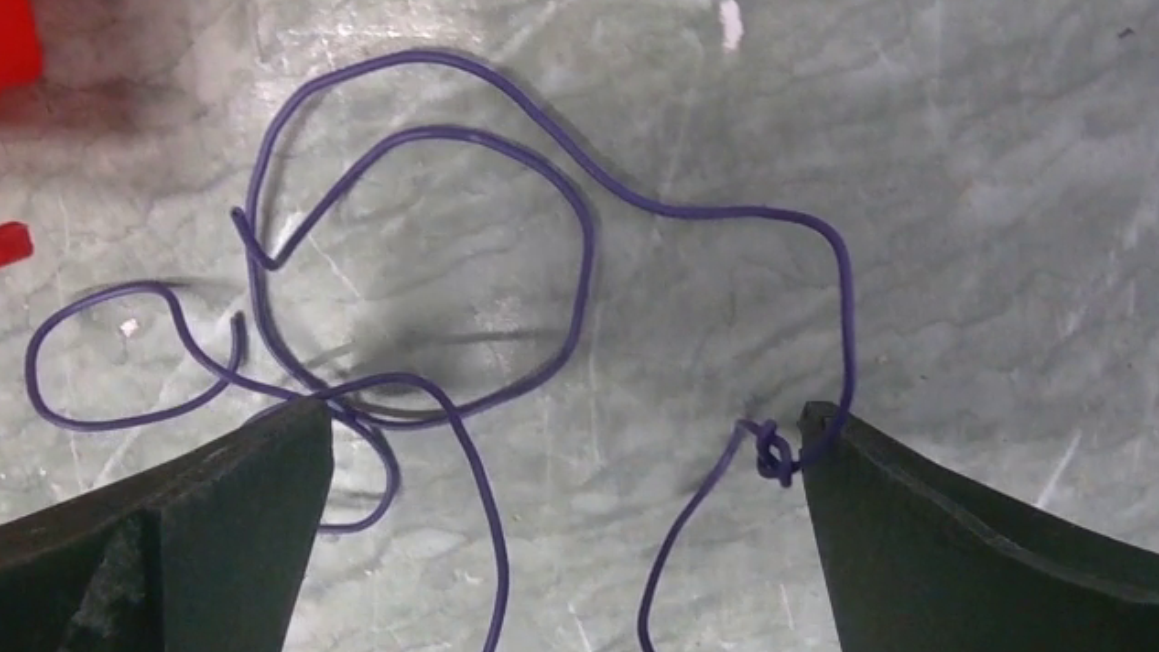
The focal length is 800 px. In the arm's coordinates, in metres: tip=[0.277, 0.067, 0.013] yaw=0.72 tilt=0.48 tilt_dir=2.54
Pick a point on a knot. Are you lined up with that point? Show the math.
Knot: pixel (773, 449)
Where the gripper would land: (566, 398)
Offset right in the picture ≈ 0.041 m
Offset up in the picture ≈ -0.009 m
Picture right, in the arm's axes = (cos(yaw), sin(yaw)) = (cos(0.72), sin(0.72)) = (0.752, 0.659)
Picture up, in the arm's axes = (-sin(yaw), cos(yaw)) = (-0.659, 0.752)
Move = offset right · picture right + offset up · picture up = 0.041 · (0.752, 0.659) + (-0.009) · (-0.659, 0.752) = (0.037, 0.020) m
Goal = tip + move = (0.277, 0.067) + (0.037, 0.020) = (0.314, 0.087) m
Length of the move = √(0.037² + 0.020²) = 0.042 m
Lined up (within 0.02 m)? 0.042 ≥ 0.02, so no
